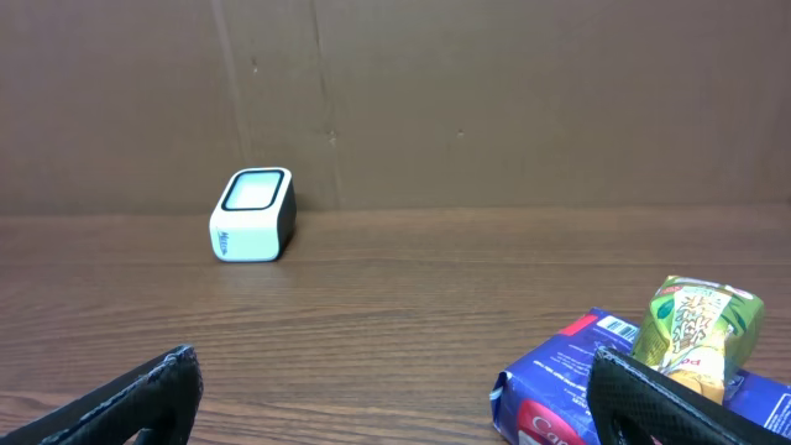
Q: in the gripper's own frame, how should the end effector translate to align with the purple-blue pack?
right: 3.4 inches, then down: 4.9 inches
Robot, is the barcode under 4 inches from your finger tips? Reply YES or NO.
NO
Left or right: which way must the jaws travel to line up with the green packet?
right
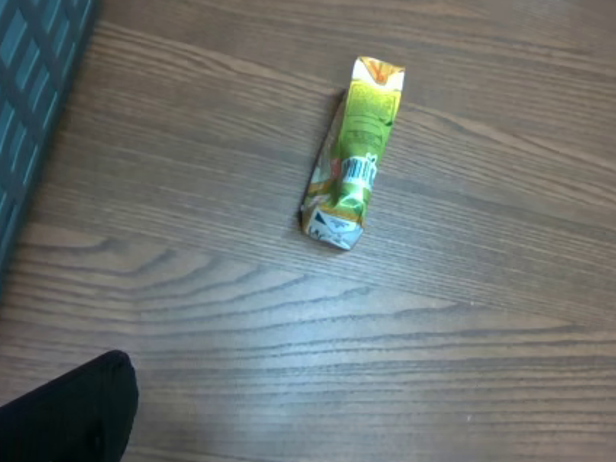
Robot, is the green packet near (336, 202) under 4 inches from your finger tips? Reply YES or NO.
NO
